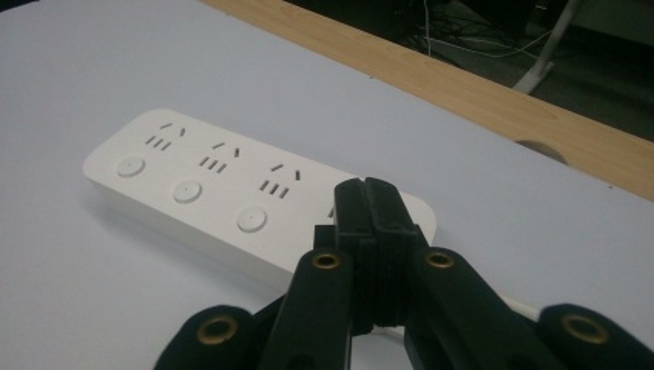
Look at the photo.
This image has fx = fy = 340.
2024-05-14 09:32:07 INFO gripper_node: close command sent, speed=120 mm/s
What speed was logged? 120 mm/s
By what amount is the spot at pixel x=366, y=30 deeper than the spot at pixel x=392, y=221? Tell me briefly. The spot at pixel x=366, y=30 is farther by 140 cm.
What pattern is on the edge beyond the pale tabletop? Wood grain look
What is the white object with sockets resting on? A pale tabletop
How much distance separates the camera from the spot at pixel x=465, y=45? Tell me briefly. Around 156 cm.
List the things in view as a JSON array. ["power strip", "gripper", "table", "cables"]
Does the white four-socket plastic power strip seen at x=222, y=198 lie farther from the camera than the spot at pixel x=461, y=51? no
